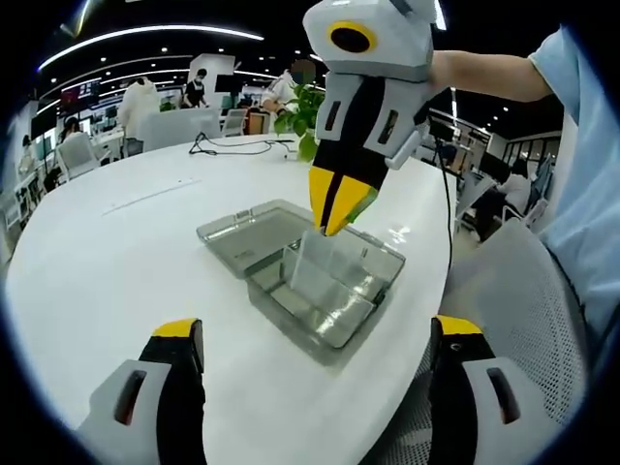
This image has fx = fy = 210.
**How far would I have to move to get from the point at (251, 217) to the point at (393, 324) in a straight line in centimetres?**
~24.6 centimetres

**In this picture, how far from the camera is the point at (174, 308) in centimetres?**
~17.1 centimetres

**which one is more distant the point at (328, 81) or the point at (251, 217)**
The point at (251, 217)

**Along the viewing direction, how far away is the point at (222, 387) in centimetres?**
~12.1 centimetres

**How far does the camera sit from the point at (186, 351) in centimetres?**
~6.5 centimetres

**Depth to the point at (393, 324), please. [centimetres]**
~20.9 centimetres

**how far away is the point at (222, 352) from the point at (174, 308)
[centimetres]**
~7.5 centimetres

**The point at (222, 352) closer than 32 centimetres to the lens? Write 1 for yes and 0 for no.**
1

